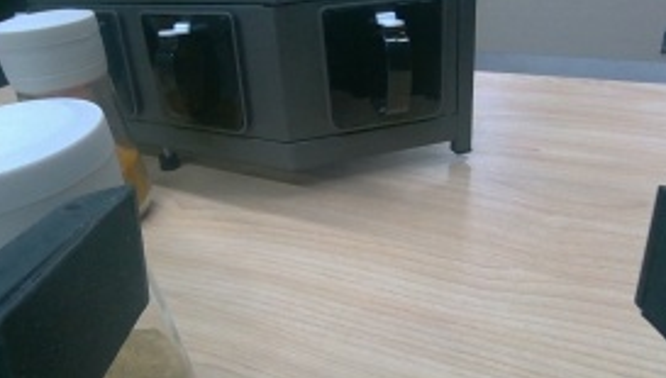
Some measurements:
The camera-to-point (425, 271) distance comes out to 282mm.
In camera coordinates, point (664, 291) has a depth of 86mm.
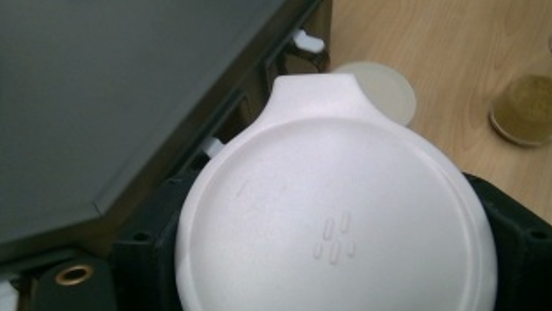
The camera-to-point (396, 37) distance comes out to 551mm.
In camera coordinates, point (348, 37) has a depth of 554mm.
